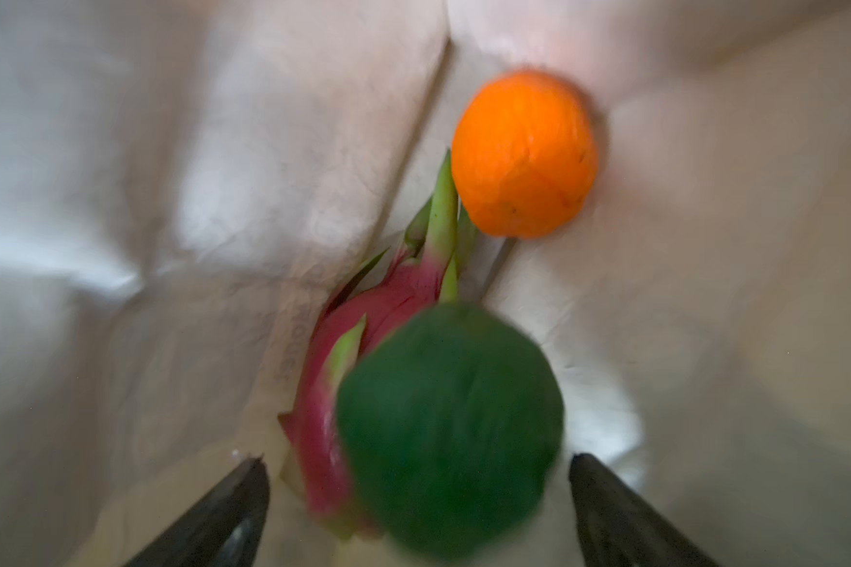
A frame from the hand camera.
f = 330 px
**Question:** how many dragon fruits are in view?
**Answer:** There is one dragon fruit.

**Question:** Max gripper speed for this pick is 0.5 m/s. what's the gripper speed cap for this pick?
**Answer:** 0.5 m/s

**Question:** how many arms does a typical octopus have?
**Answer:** Eight arms.

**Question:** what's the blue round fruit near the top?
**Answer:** It's orange, not blue.

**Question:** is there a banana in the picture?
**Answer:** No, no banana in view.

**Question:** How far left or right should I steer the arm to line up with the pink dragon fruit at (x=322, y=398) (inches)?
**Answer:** 1.5 in to the left

